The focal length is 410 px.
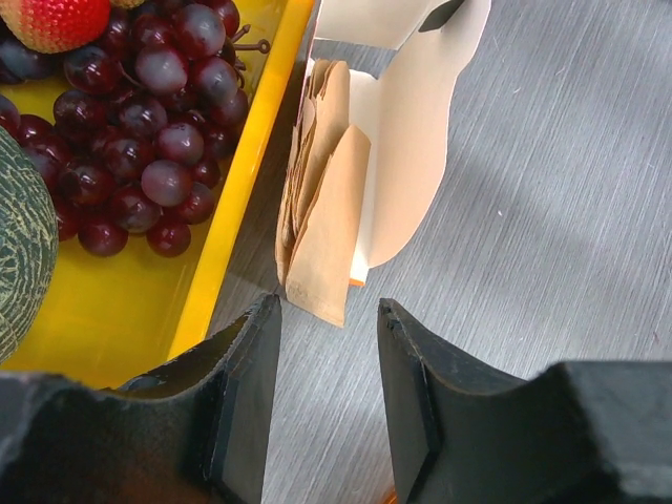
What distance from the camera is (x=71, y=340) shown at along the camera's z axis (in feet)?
0.690

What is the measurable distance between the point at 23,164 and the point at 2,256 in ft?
0.114

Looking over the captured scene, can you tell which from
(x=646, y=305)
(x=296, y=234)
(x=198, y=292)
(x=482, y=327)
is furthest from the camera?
(x=646, y=305)

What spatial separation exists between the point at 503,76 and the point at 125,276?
291 millimetres

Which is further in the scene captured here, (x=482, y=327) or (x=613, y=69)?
(x=613, y=69)

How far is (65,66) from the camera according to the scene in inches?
6.91

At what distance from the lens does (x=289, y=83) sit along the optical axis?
25.6cm

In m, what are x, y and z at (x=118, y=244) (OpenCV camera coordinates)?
(-0.102, -0.005, 0.191)

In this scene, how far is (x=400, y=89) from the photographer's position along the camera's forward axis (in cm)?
22.9

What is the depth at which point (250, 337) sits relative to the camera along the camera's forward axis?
0.333 ft

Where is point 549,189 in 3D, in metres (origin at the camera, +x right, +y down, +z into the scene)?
(0.162, -0.049, 0.312)

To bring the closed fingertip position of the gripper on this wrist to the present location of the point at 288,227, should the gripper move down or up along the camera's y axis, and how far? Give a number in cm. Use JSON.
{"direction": "up", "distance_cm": 2.8}

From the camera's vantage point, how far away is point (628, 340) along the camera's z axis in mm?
326

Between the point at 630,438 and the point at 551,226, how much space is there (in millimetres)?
314

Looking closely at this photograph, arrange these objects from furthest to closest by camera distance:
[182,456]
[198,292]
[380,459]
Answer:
1. [380,459]
2. [198,292]
3. [182,456]

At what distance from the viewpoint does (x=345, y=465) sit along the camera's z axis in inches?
9.94

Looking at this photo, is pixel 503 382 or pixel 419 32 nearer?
pixel 503 382

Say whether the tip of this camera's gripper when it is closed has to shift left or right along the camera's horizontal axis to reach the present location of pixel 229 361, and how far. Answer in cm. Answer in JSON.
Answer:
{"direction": "left", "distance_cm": 1.9}

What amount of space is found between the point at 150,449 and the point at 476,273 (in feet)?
0.874

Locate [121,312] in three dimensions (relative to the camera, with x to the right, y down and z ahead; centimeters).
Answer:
(-11.5, 3.1, 21.8)

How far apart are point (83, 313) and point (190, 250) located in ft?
0.206

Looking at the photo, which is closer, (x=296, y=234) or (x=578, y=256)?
(x=296, y=234)

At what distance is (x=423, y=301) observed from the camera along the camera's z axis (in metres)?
0.275

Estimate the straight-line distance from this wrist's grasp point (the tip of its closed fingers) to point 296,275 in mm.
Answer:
15

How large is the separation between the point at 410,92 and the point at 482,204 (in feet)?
0.378

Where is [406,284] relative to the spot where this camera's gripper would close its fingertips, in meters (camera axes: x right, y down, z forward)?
(0.049, 0.001, 0.123)

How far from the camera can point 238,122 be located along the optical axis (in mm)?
209
